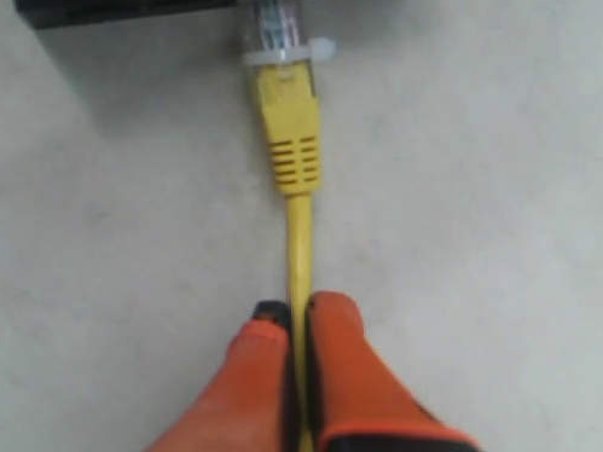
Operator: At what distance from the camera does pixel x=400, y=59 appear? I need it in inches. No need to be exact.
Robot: I'd say 6 inches.
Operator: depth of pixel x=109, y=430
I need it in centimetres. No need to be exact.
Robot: Estimated at 13 centimetres.
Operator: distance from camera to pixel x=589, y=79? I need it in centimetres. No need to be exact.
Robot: 16 centimetres, roughly.
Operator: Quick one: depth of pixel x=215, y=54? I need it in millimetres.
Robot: Roughly 127 millimetres from the viewpoint.
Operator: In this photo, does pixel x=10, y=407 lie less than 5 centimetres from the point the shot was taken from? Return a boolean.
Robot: false
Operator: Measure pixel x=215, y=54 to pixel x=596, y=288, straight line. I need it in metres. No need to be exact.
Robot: Straight line: 0.12 metres.
